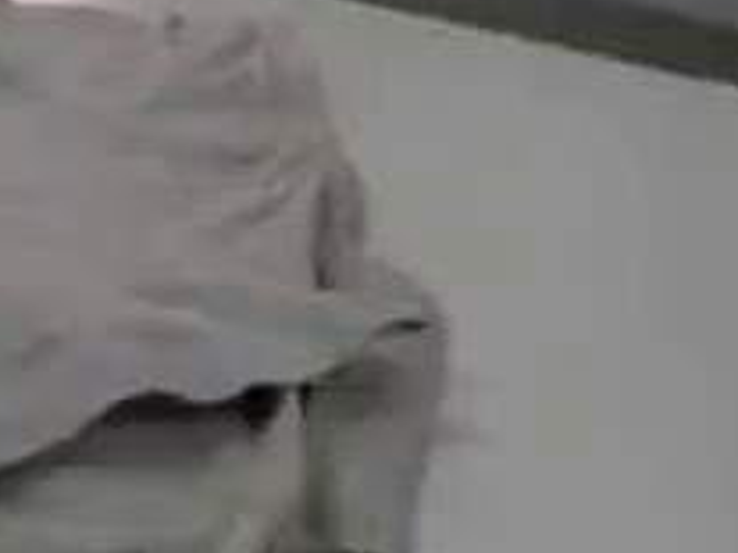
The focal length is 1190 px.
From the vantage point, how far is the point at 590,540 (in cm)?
32.0

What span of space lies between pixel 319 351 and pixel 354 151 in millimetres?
182

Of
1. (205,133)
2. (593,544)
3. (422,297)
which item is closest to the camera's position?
(593,544)

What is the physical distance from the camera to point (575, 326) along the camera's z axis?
1.373 ft

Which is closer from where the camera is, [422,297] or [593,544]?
[593,544]

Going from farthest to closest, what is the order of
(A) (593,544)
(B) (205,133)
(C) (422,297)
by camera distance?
1. (B) (205,133)
2. (C) (422,297)
3. (A) (593,544)

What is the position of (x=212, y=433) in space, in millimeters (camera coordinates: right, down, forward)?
(-43, 42, 315)

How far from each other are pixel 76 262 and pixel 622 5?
4.172ft

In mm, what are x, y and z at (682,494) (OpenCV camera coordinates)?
(88, 62, 347)

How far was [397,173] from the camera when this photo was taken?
500mm

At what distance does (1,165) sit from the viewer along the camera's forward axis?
426 mm

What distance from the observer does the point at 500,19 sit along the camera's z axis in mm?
1575

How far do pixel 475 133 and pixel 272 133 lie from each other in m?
0.109

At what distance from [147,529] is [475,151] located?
30.2 centimetres

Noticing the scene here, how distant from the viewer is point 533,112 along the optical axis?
1.956ft

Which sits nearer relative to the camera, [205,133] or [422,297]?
[422,297]

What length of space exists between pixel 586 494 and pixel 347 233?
0.137 meters

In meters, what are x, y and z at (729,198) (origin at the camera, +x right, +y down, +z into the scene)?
(0.156, -0.034, 0.550)

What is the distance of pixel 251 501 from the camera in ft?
0.945

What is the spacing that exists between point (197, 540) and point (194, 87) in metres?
0.289

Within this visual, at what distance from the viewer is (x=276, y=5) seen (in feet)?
2.198

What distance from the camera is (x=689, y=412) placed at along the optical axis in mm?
385
